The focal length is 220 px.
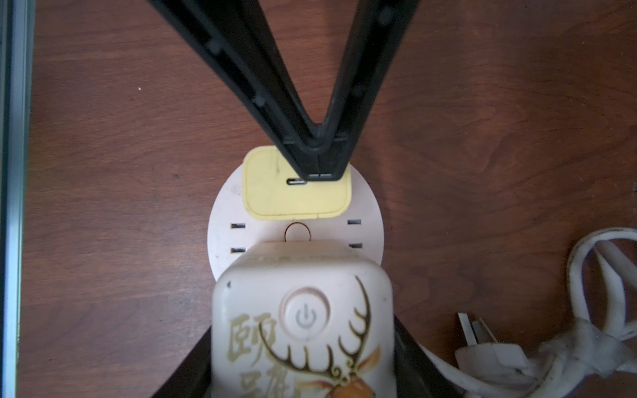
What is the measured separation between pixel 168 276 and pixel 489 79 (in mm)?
262

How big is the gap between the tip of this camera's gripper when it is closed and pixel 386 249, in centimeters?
8.0

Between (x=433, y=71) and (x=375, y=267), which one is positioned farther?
(x=433, y=71)

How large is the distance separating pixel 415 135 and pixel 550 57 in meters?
0.123

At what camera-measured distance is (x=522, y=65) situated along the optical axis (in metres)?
0.168

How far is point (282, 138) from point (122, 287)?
15.0 centimetres

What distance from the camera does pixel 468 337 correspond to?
150 mm

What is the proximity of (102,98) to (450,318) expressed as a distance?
0.276 meters

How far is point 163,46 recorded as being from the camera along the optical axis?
0.157 m

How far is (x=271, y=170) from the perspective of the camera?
96 mm

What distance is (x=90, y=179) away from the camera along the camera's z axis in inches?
5.79

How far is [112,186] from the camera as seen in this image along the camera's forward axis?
147mm

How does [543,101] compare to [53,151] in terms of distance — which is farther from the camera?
[543,101]

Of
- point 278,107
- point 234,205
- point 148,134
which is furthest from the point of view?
point 148,134

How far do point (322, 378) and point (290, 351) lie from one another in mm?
11

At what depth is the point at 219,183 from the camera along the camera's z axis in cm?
15.1

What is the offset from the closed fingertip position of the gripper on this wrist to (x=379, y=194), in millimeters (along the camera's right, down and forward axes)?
(48, -52, 60)

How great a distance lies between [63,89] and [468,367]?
31.6cm

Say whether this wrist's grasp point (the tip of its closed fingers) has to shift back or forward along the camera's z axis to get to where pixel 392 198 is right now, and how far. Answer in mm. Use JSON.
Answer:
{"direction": "forward", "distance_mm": 60}

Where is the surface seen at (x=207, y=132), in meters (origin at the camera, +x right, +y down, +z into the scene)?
(-0.070, -0.041, 0.153)

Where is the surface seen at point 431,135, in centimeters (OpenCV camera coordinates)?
(8.8, -4.1, 16.0)

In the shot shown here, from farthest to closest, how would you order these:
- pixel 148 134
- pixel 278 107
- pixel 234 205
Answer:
1. pixel 148 134
2. pixel 234 205
3. pixel 278 107

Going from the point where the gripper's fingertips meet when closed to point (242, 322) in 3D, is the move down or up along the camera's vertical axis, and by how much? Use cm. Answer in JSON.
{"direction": "up", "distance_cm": 1.8}

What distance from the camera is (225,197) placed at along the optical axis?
0.437 feet

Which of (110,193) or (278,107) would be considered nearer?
(278,107)

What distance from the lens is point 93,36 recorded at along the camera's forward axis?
0.507 feet

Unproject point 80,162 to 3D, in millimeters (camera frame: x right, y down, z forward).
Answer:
(-151, -21, 148)
